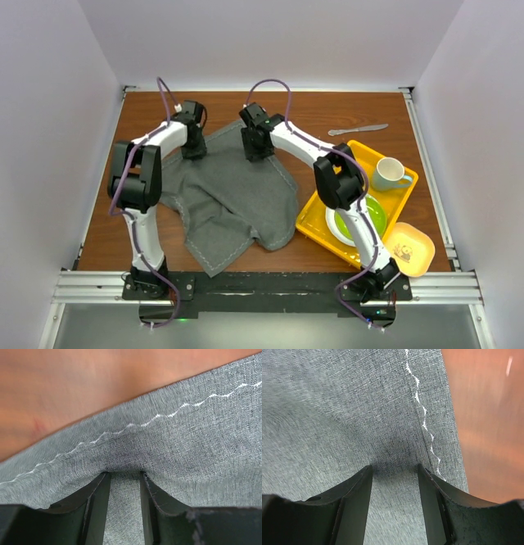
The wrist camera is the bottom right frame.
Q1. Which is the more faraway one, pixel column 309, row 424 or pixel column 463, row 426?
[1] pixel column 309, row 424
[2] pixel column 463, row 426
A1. [1]

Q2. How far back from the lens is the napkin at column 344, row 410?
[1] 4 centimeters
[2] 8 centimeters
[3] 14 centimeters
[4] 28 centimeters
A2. [3]

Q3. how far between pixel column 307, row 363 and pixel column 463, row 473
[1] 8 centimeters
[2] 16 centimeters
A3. [2]

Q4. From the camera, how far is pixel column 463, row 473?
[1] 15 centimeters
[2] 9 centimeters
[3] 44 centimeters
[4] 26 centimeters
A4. [1]

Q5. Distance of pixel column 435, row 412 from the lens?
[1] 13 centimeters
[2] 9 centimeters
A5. [1]

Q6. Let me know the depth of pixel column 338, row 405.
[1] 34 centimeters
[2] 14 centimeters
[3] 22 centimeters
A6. [2]

